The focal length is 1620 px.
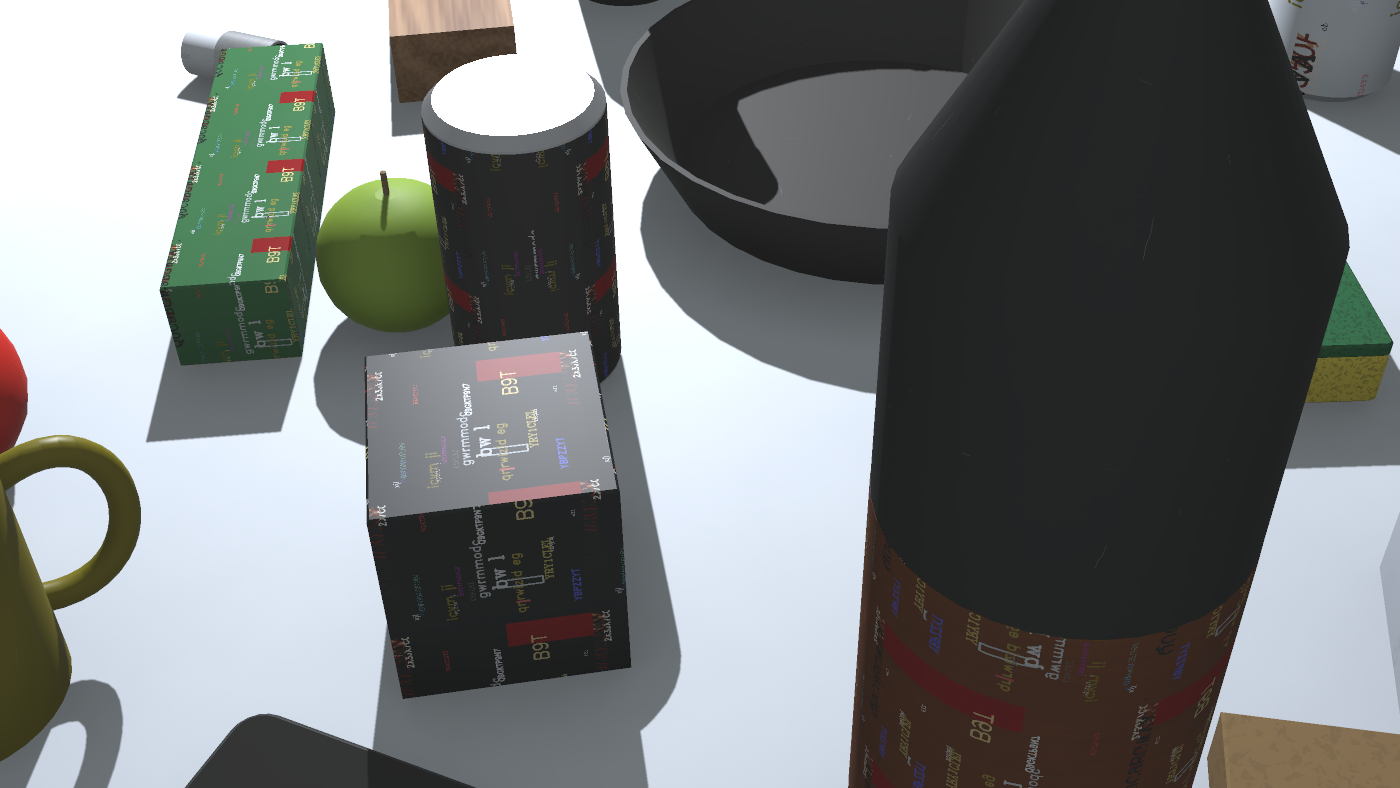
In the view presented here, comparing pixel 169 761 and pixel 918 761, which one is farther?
pixel 169 761

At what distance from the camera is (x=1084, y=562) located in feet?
1.055

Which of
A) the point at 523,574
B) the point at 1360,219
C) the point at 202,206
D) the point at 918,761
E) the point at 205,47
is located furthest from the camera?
the point at 205,47

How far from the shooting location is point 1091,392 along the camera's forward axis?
0.966 ft

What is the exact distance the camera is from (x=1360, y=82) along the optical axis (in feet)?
2.591

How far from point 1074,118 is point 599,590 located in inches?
10.51

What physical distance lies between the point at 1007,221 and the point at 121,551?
35.1cm

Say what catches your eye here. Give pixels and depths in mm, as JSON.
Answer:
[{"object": "box", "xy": [495, 514], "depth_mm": 478}]

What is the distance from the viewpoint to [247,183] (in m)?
0.688

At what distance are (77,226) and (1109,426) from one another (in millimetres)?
570

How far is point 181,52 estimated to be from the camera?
2.702 feet

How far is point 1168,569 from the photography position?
32.4 cm

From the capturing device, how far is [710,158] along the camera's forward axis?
2.506 feet

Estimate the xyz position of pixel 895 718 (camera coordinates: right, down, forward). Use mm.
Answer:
(46, 77, 384)

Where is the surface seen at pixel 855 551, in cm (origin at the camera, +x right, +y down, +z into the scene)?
(5.5, 5.5, 57.2)

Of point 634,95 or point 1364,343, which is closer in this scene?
point 1364,343

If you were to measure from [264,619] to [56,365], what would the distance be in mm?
179

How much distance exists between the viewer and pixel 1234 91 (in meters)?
0.279
